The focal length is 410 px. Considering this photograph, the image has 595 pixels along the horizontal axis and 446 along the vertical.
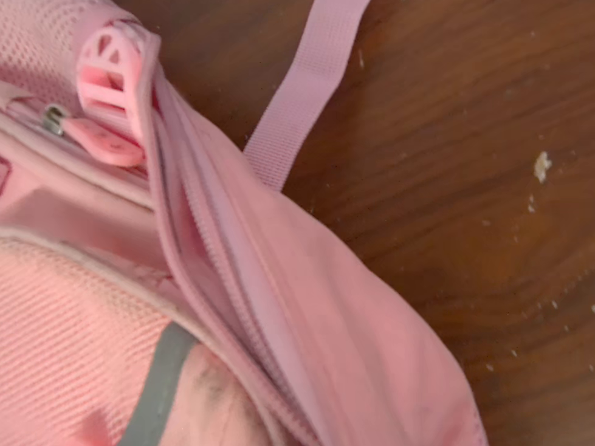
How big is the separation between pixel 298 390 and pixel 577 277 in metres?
0.128

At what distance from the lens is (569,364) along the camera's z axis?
0.474ft

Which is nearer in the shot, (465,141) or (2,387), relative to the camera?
(2,387)

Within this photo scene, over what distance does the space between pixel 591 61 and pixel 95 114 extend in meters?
0.183

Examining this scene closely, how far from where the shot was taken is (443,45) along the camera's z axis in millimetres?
174

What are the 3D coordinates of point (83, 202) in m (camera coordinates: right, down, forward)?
(-0.064, -0.005, 0.139)

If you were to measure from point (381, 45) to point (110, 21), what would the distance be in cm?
10.5

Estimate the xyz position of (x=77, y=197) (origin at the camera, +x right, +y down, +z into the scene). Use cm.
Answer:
(-6.6, -0.6, 14.0)

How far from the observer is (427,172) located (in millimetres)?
168

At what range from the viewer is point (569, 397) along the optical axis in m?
0.144

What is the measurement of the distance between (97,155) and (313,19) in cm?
10.6

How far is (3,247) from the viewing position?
138 millimetres

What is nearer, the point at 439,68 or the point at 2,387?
the point at 2,387

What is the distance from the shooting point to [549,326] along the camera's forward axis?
147 mm

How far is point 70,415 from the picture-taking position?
117 millimetres

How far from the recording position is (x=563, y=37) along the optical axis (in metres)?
0.158

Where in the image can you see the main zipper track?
[235,266]
